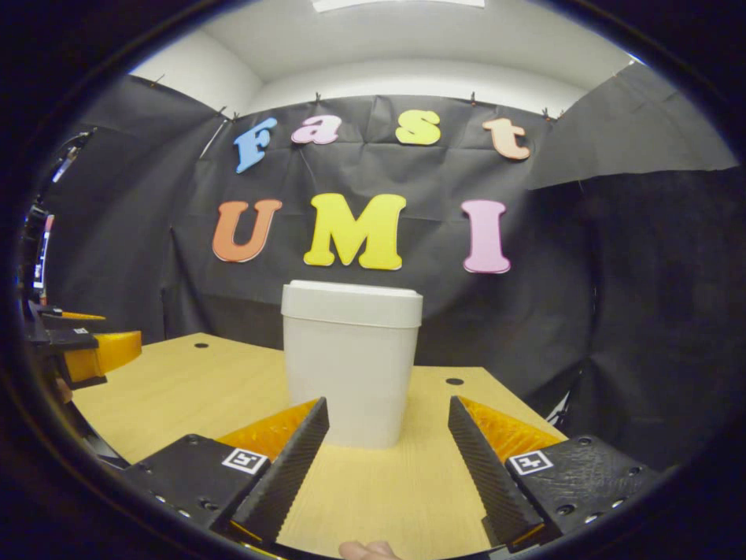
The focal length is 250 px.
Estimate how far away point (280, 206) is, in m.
0.888
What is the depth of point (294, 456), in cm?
8.2
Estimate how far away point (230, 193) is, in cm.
88.4
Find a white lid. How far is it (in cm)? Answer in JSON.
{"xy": [374, 305], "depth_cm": 31.0}
